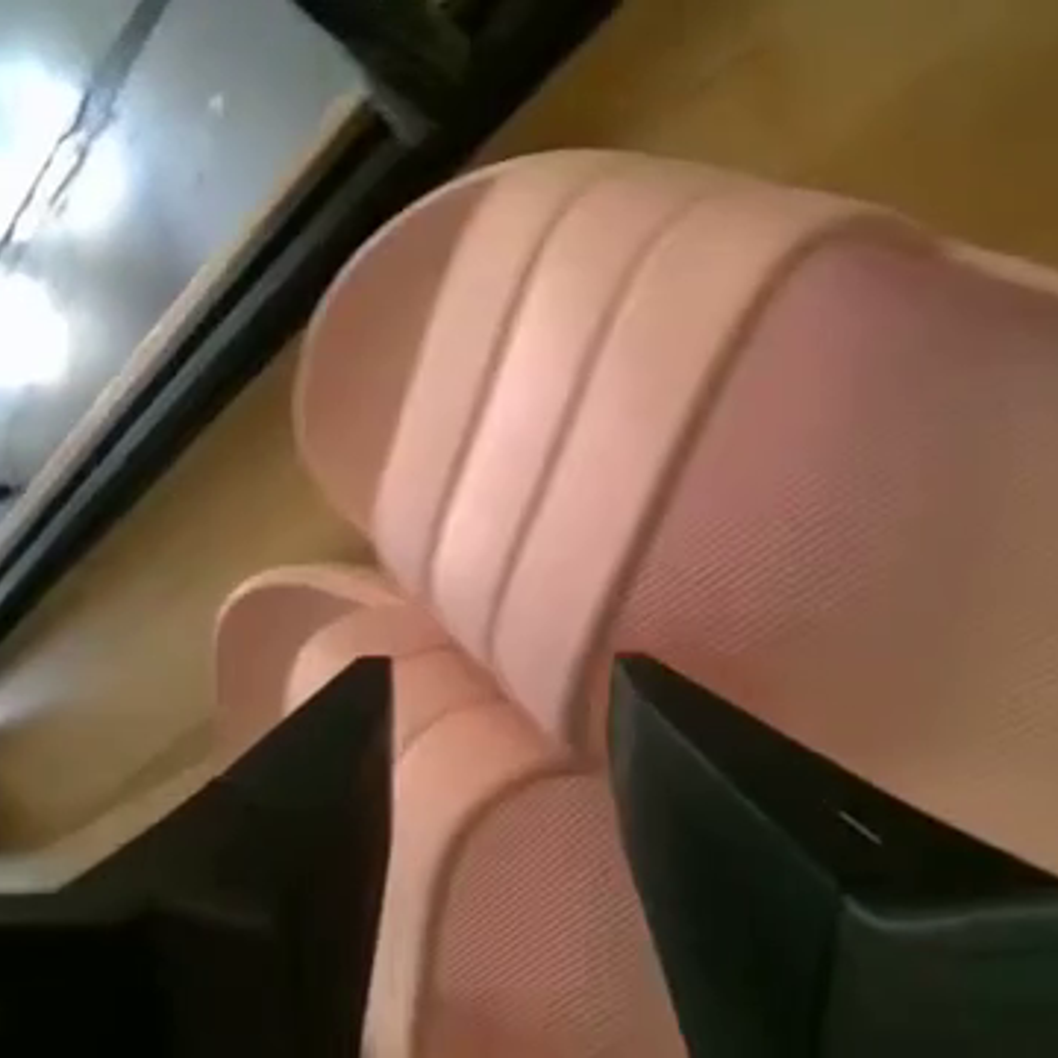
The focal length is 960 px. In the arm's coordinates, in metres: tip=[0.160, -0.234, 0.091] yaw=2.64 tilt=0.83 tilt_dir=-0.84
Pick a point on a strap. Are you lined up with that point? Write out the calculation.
Strap: pixel (642, 412)
Where the gripper would land if lowered vertically: (787, 612)
Gap right in the image ≈ -0.020 m
Gap up in the image ≈ 0.032 m
Image right, in the arm's axes = (cos(yaw), sin(yaw)) = (cos(2.64), sin(2.64)) = (-0.877, 0.481)
Image up, in the arm's axes = (-sin(yaw), cos(yaw)) = (-0.481, -0.877)
Move = gap right × image right + gap up × image up = -0.020 × (-0.877, 0.481) + 0.032 × (-0.481, -0.877) = (0.002, -0.038) m
Goal = tip + move = (0.160, -0.234) + (0.002, -0.038) = (0.162, -0.272) m
Distance to move = √(0.002² + (-0.038)²) = 0.038 m
Lined up (within 0.02 m)? 0.038 ≥ 0.02, so no
